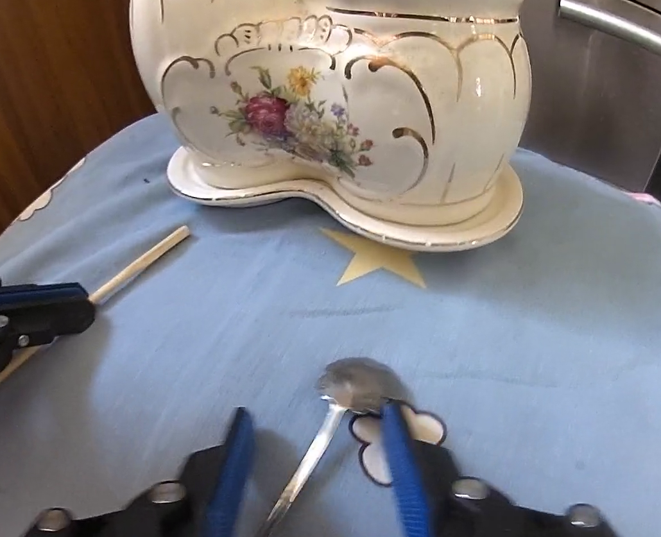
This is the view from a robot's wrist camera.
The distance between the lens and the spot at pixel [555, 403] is 11.9 centimeters.
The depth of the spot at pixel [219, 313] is 15.6 centimeters.
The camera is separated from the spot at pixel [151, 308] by 16.0 centimeters.
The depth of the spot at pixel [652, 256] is 16.3 centimeters.
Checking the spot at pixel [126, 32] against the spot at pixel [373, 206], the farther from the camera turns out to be the spot at pixel [126, 32].
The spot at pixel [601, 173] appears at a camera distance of 35.9 centimeters.
